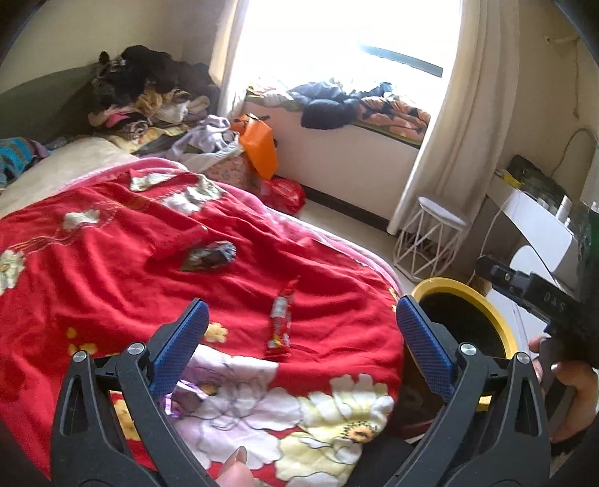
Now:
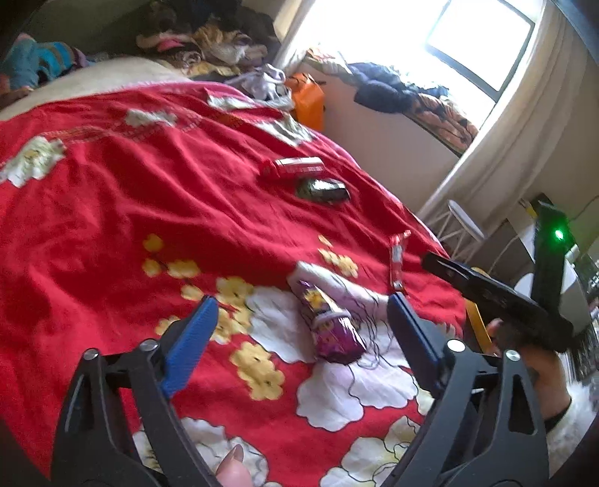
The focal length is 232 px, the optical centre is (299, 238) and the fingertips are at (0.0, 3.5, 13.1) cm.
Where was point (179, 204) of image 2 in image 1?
[81, 303]
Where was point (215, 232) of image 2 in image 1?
[101, 323]
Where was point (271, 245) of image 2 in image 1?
[142, 326]
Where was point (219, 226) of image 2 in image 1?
[104, 318]
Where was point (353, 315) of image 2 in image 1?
[209, 381]
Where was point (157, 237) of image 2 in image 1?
[72, 329]
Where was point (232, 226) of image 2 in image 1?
[114, 315]
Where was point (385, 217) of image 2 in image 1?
[279, 264]
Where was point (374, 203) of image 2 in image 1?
[267, 252]
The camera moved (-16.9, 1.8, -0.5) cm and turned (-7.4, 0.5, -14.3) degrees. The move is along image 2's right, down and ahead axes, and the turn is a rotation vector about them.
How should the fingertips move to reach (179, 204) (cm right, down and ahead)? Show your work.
In image 1: (81, 303)
Lens distortion: too large to triangulate
Depth by eye ≈ 18.0 cm
Right of the camera ≈ -10.5 cm
Down from the camera ≈ -3.0 cm
Offset = (right, down, depth) − fingertips = (-10.5, -3.0, 18.0) − (0.0, 3.5, 13.1) = (-10.5, -6.5, 4.9) cm
Would the fingertips close on that exact spot? no
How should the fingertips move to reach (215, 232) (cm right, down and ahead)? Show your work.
In image 1: (101, 323)
Lens distortion: too large to triangulate
Depth by eye ≈ 17.8 cm
Right of the camera ≈ -6.8 cm
Down from the camera ≈ -0.4 cm
Offset = (right, down, depth) − fingertips = (-6.8, -0.4, 17.8) − (0.0, 3.5, 13.1) = (-6.8, -3.9, 4.7) cm
Would the fingertips close on that exact spot? no
